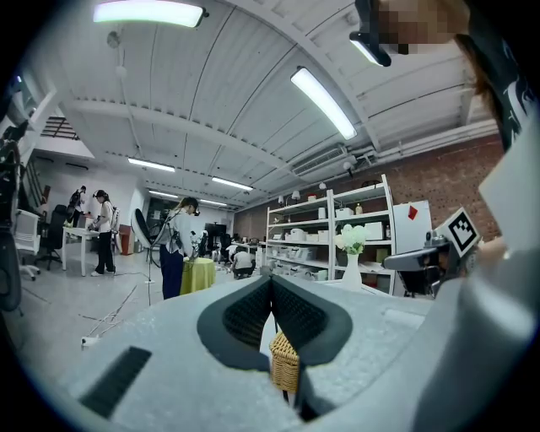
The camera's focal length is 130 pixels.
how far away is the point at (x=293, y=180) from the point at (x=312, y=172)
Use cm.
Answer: My estimate is 111.4 cm.
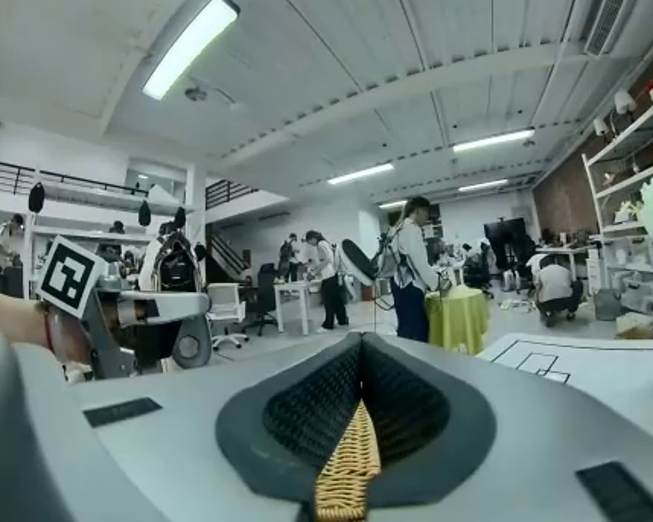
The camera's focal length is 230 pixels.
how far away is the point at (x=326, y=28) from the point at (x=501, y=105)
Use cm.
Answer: My estimate is 255.8 cm.
